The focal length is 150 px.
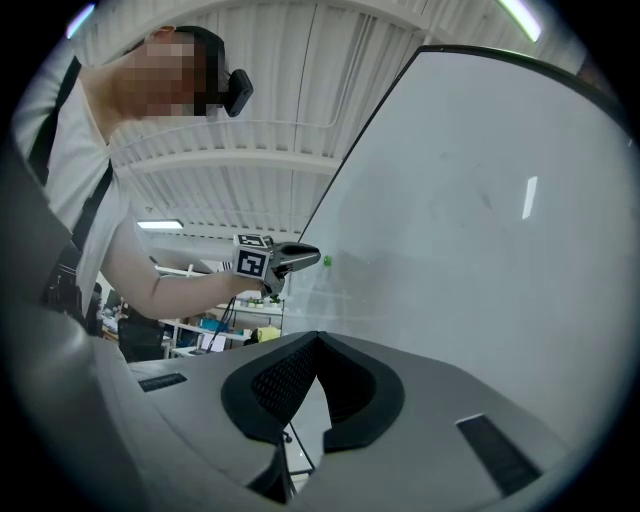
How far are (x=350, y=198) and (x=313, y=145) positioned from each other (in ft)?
4.845

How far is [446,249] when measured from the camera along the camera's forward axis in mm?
123

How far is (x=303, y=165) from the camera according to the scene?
1.492 meters

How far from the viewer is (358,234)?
0.938 feet

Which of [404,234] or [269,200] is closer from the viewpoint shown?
[404,234]

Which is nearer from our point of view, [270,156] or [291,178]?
[270,156]

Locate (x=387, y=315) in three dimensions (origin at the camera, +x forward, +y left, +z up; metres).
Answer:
(0.178, -0.088, -0.080)

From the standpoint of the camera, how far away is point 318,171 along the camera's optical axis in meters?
1.560

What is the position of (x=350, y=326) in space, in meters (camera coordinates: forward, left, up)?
(0.245, -0.054, -0.127)

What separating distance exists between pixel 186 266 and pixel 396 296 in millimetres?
5122

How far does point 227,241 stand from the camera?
9.765ft

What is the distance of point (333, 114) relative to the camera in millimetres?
1107

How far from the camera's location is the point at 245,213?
7.784 feet

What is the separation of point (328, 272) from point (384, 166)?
270 millimetres

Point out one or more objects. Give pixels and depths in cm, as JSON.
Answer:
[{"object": "magnet", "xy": [328, 261], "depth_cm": 38.7}]

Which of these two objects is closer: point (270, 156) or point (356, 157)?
point (356, 157)

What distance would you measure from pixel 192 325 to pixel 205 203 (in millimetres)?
2019

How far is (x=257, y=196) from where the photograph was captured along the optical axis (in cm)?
204.7
